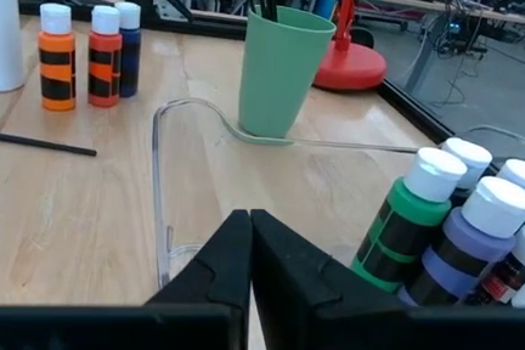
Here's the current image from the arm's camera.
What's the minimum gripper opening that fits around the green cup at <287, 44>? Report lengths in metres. Roughly 0.069m
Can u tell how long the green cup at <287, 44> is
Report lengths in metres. Roughly 0.134m
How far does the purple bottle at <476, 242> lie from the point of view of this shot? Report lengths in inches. Roughly 8.1in
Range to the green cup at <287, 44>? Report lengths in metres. Roughly 0.359m
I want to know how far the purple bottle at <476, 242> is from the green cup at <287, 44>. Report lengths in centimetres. Roughly 22.5cm
